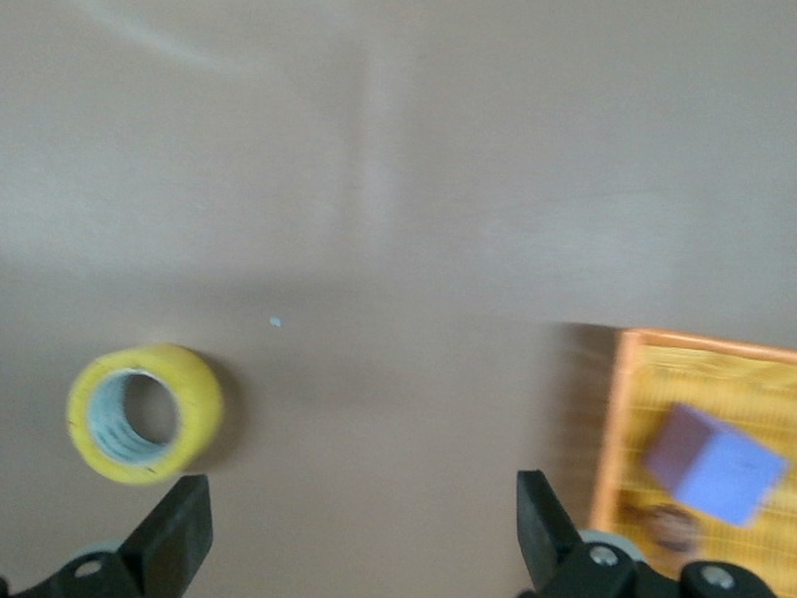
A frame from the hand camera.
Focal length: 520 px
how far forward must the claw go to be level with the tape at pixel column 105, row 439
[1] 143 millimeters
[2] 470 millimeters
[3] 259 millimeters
[3] 259 millimeters
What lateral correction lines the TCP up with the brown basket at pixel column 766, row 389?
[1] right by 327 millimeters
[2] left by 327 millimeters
[1] right by 327 millimeters
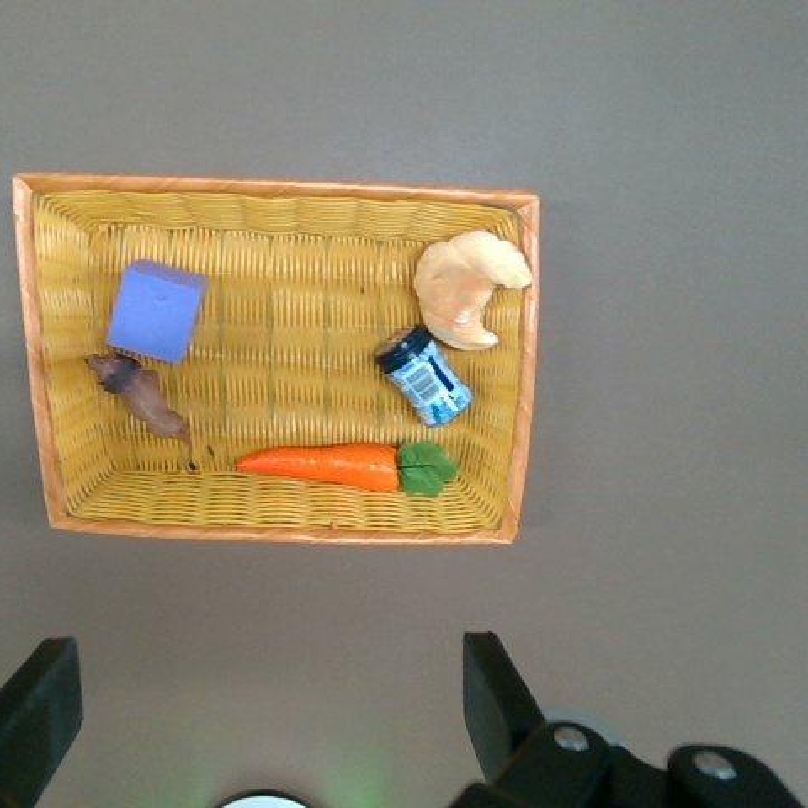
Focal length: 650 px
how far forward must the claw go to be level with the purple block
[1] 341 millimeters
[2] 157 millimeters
[1] 341 millimeters
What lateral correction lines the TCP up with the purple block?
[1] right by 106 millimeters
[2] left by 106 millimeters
[2] left by 106 millimeters
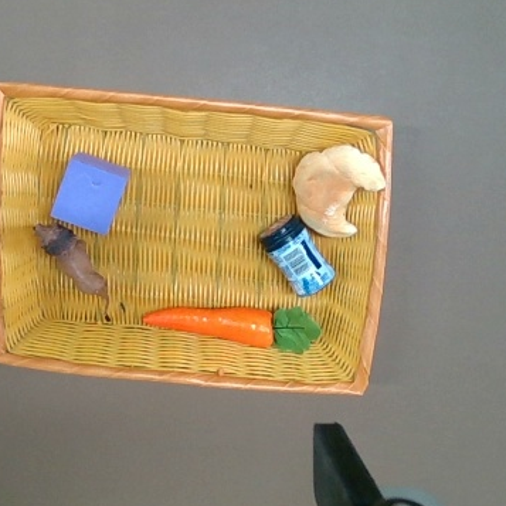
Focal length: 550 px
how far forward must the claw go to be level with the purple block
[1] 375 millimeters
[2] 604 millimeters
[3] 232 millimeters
[1] 375 millimeters
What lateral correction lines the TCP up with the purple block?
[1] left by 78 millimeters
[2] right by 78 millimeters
[1] left by 78 millimeters
